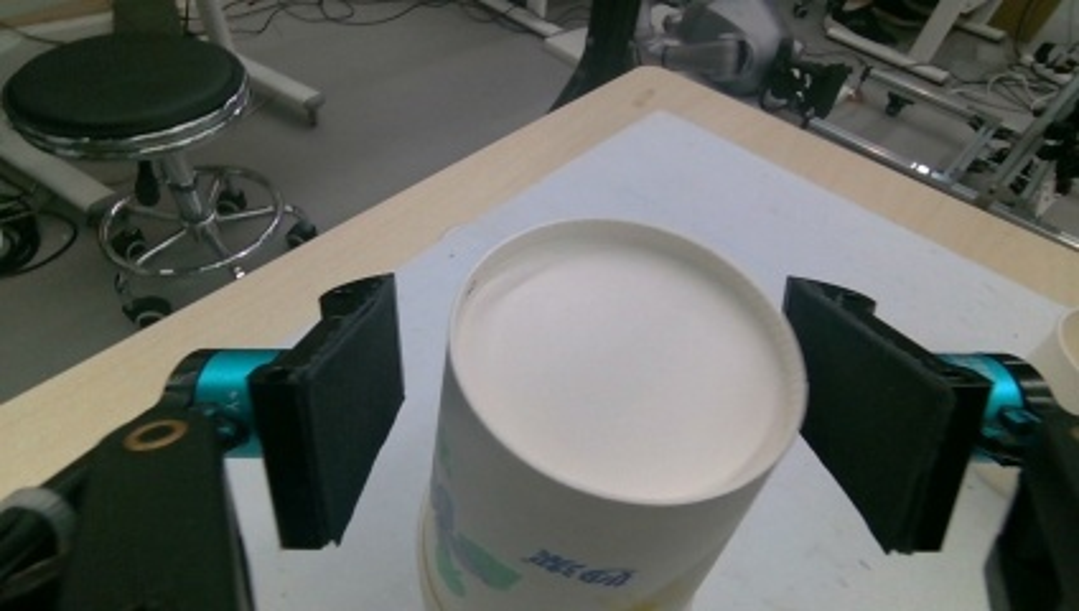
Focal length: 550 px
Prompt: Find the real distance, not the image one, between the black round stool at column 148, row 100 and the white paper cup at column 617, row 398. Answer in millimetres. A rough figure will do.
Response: 956 mm.

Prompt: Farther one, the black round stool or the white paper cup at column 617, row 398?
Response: The black round stool.

